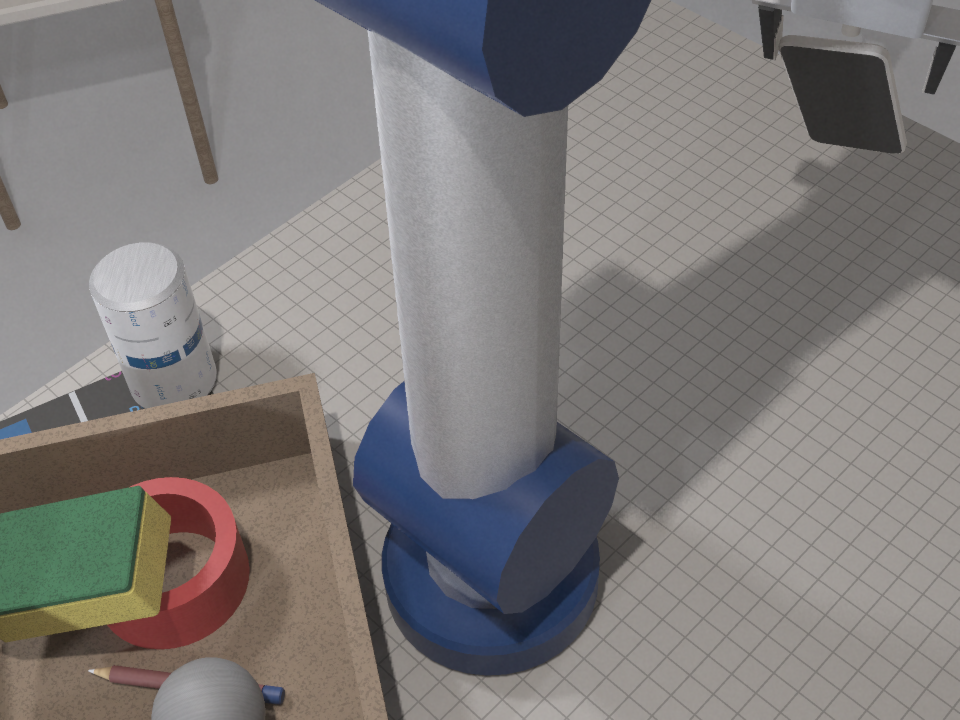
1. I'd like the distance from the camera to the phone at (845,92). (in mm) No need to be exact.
893
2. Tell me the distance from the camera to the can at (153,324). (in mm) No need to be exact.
878
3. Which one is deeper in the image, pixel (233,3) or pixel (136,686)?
pixel (233,3)
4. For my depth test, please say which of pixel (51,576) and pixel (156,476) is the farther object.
pixel (156,476)
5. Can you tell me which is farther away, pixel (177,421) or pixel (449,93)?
pixel (177,421)
